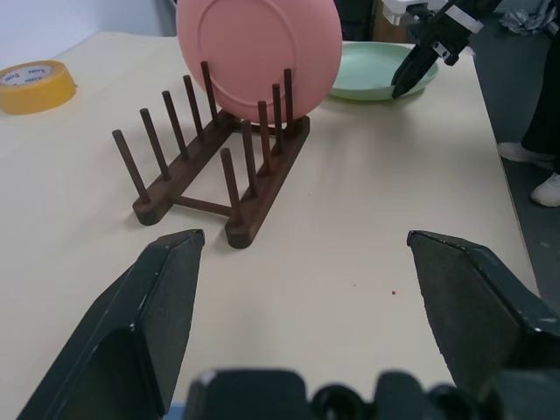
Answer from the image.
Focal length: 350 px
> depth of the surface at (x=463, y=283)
about 0.075 m
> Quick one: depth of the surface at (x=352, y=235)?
about 0.286 m
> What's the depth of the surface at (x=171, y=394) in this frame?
about 0.071 m
